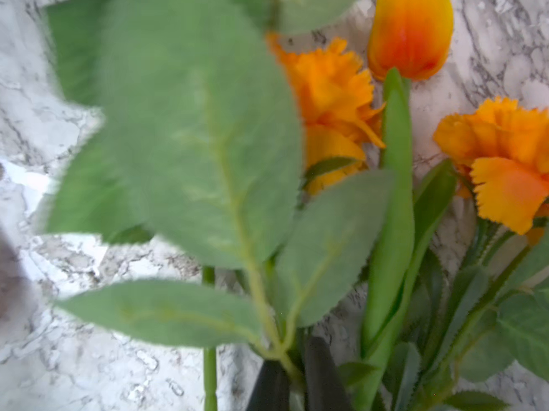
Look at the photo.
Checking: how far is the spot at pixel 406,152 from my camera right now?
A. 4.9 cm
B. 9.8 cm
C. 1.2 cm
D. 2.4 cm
B
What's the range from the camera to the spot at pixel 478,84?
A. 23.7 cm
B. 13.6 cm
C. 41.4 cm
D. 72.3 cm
B
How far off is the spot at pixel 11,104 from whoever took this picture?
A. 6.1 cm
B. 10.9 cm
B
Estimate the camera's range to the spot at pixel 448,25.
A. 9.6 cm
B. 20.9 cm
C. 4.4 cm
A
